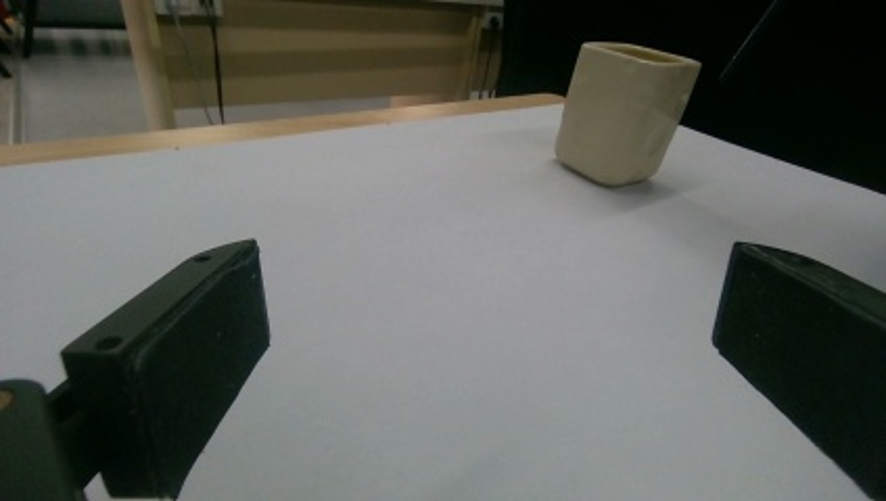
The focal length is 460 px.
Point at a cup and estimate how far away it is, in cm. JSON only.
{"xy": [623, 113], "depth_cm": 36.9}
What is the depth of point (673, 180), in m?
0.444
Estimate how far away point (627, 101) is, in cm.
36.4
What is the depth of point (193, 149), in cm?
36.6
